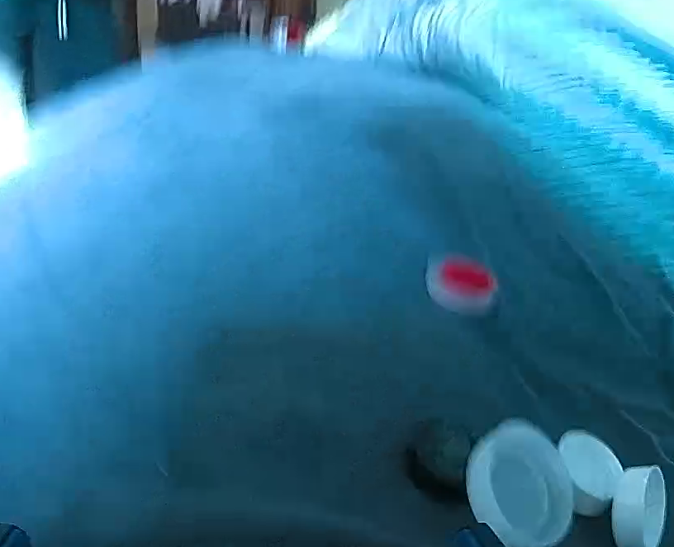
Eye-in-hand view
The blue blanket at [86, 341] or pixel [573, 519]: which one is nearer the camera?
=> Pixel [573, 519].
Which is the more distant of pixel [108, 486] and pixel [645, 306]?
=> Pixel [645, 306].
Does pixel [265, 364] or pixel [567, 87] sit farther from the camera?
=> Pixel [567, 87].
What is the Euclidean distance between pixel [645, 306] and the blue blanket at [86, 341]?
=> Approximately 36.2 centimetres.
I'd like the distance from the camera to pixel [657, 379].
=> Approximately 24.7 centimetres.
